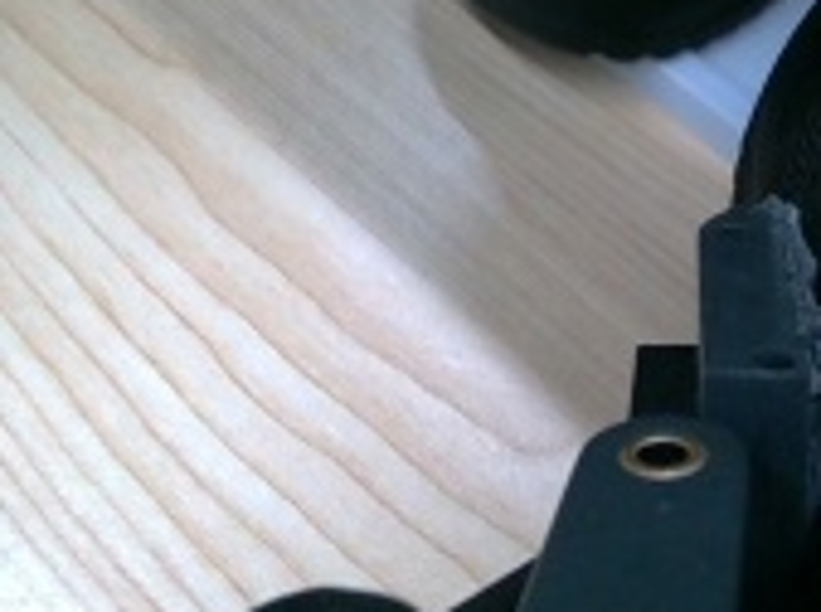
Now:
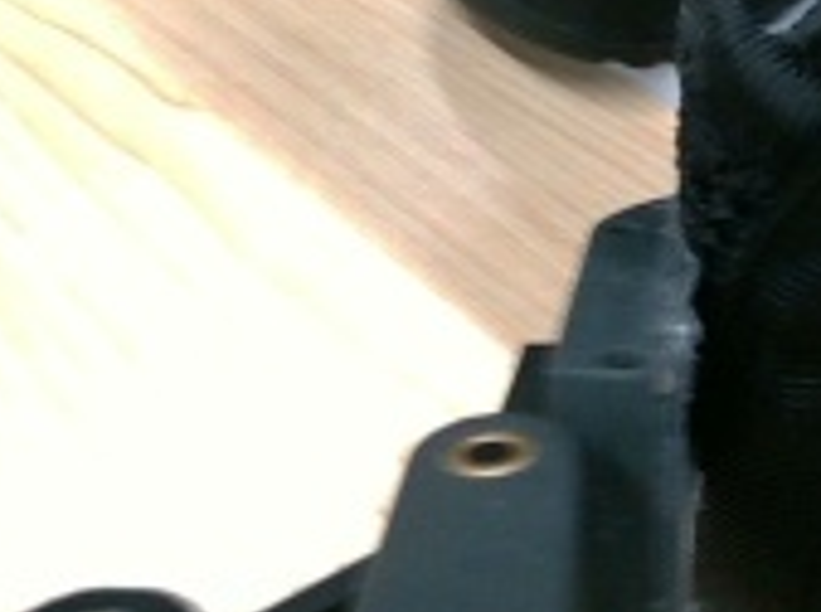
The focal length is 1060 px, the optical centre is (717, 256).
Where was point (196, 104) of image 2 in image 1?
[176, 62]
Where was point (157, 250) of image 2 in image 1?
[140, 211]
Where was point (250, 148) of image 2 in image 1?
[231, 111]
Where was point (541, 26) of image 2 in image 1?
[530, 19]
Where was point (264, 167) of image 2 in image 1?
[246, 133]
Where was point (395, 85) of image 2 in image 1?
[377, 55]
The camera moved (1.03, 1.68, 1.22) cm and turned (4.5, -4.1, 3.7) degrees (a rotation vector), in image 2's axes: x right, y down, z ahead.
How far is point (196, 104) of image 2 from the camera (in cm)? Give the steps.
Same point in image 1: (176, 62)
Lens distortion: small
Without the rotation = (176, 62) rotated by (-4.5, 4.1, -3.7) degrees = (265, 183)
Shift in y = 183 - 104 = 79 px
Pixels from centre = 183 - 256 = -73 px
Depth = (focal length · move down - pixels from centre · move ahead) / shift = (1060 · 1.68 - (-73) · 1.22) / 79 = (1780.8 - (-89.06)) / 79 = 1869.86 / 79 = 23.7 cm
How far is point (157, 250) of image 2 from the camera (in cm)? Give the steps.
Same point in image 1: (140, 211)
Lens distortion: small
Without the rotation = (140, 211) rotated by (-4.5, 4.1, -3.7) degrees = (235, 328)
Shift in x = 235 - 157 = 78 px
Pixels from centre = 235 - 717 = -482 px
Depth = (focal length · move right - pixels from centre · move ahead) / shift = (1060 · 1.03 - (-482) · 1.22) / 78 = (1091.8 - (-588.04)) / 78 = 1679.84 / 78 = 21.5 cm
